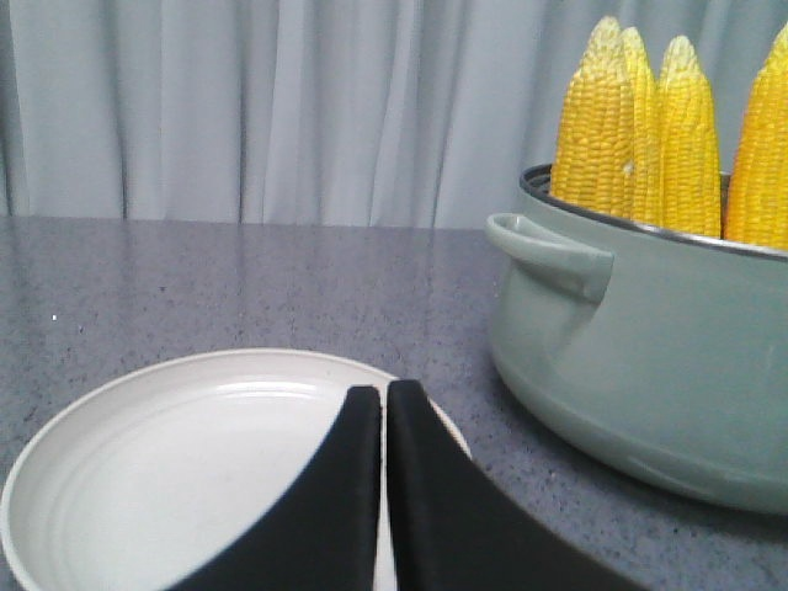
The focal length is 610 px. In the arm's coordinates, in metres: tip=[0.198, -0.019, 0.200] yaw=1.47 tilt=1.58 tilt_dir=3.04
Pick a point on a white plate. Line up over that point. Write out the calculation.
White plate: at (149, 474)
Spot straight below the gripper: below the image
Error right in the image: about -0.094 m
Error up in the image: about 0.132 m
Image right, in the arm's axes = (cos(yaw), sin(yaw)) = (cos(1.47), sin(1.47)) = (0.101, 0.995)
Image up, in the arm's axes = (-sin(yaw), cos(yaw)) = (-0.995, 0.101)
Move = error right * image right + error up * image up = -0.094 * (0.101, 0.995) + 0.132 * (-0.995, 0.101) = (-0.141, -0.080) m
Goal = tip + move = (0.198, -0.019) + (-0.141, -0.080) = (0.057, -0.099) m
Distance to move = sqrt((-0.141)^2 + (-0.080)^2) = 0.162 m
Already lined up (within 0.02 m)? 0.162 >= 0.02, so no
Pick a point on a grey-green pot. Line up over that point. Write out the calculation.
Grey-green pot: at (638, 335)
Spot straight below the gripper: below the image
Error right in the image: about 0.127 m
Error up in the image: about 0.149 m
Image right, in the arm's axes = (cos(yaw), sin(yaw)) = (cos(1.47), sin(1.47)) = (0.101, 0.995)
Image up, in the arm's axes = (-sin(yaw), cos(yaw)) = (-0.995, 0.101)
Move = error right * image right + error up * image up = 0.127 * (0.101, 0.995) + 0.149 * (-0.995, 0.101) = (-0.135, 0.141) m
Goal = tip + move = (0.198, -0.019) + (-0.135, 0.141) = (0.063, 0.122) m
Distance to move = sqrt((-0.135)^2 + 0.141^2) = 0.195 m
Already lined up (within 0.02 m)? 0.195 >= 0.02, so no
